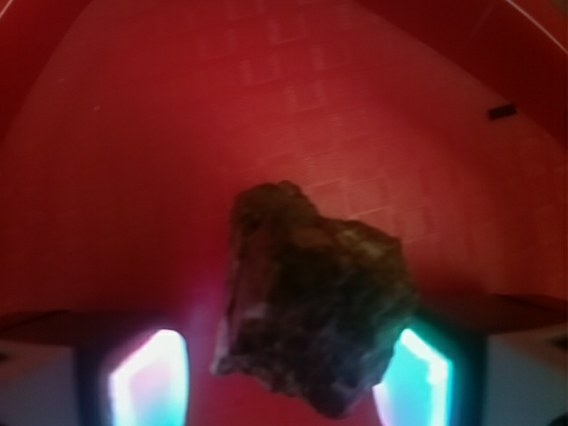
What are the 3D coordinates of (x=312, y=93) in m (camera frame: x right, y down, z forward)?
(0.008, -0.033, 0.081)

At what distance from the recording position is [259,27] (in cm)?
8.1

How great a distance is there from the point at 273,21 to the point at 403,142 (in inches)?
1.94

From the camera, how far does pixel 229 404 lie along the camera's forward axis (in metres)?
0.080

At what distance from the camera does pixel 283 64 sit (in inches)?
3.19

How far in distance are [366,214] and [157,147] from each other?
6.0cm

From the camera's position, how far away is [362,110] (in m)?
0.081

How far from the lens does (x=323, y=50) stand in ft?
0.267

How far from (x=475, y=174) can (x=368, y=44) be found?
47 mm

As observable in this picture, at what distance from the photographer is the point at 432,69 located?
82 millimetres

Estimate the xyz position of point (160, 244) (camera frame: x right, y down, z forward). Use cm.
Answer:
(-3.4, 0.9, 8.0)

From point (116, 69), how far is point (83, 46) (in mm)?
14

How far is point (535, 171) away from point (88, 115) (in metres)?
0.129

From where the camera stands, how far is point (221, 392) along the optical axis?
0.080 m

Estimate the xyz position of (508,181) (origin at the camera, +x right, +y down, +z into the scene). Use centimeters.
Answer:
(6.3, -0.9, 8.2)

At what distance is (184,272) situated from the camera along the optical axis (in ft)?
0.262

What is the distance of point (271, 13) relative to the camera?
8.1 cm

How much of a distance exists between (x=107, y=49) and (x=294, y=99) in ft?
0.183
